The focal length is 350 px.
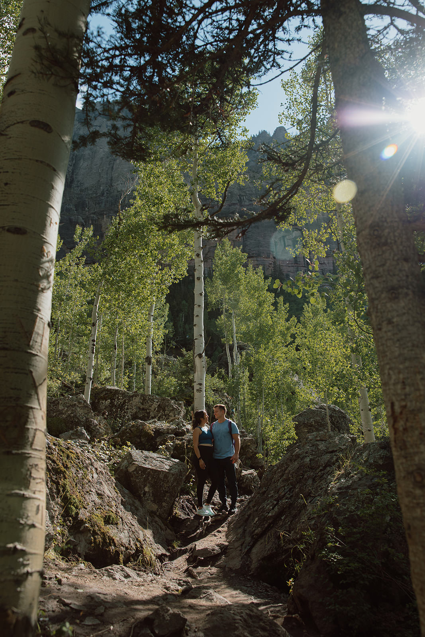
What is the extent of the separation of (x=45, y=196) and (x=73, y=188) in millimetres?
66832

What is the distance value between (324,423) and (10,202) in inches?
548

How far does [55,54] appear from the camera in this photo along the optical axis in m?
2.32

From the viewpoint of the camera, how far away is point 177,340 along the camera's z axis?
156ft

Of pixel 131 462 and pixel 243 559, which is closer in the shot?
pixel 243 559

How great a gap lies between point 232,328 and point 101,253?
16637mm

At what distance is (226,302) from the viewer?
2852 cm

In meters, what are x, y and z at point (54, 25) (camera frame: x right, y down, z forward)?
(-1.07, -1.99, 2.41)

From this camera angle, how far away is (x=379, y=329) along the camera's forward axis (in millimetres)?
2004

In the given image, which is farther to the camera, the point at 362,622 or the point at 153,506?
the point at 153,506

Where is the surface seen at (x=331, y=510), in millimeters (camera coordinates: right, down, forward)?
(1246, 2011, 3713)

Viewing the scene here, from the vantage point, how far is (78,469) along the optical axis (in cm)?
411

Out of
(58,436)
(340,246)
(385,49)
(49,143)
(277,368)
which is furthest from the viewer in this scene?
(277,368)

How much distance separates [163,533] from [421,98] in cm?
639

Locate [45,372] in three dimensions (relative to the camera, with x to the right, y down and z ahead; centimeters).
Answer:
(-87, 28, 185)

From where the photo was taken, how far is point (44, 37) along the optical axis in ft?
7.82

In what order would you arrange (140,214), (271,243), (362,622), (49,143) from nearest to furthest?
(49,143) < (362,622) < (140,214) < (271,243)

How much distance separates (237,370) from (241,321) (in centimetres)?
917

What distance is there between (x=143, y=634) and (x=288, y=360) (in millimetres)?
21997

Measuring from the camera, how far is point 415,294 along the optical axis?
77.2 inches

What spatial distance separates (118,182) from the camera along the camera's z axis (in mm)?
60562

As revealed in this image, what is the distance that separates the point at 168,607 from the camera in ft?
7.83

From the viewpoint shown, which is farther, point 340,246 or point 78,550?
point 340,246
